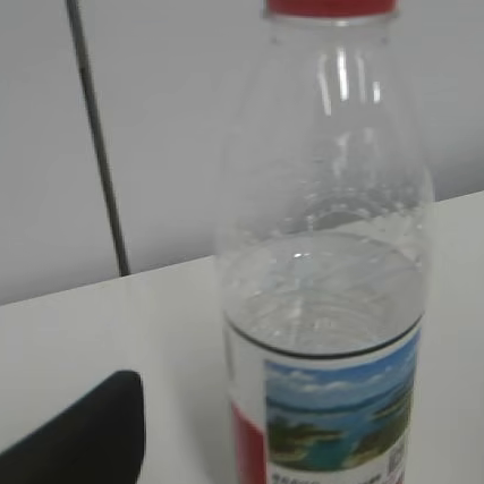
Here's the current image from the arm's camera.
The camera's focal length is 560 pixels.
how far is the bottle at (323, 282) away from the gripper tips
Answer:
Roughly 1.4 inches.
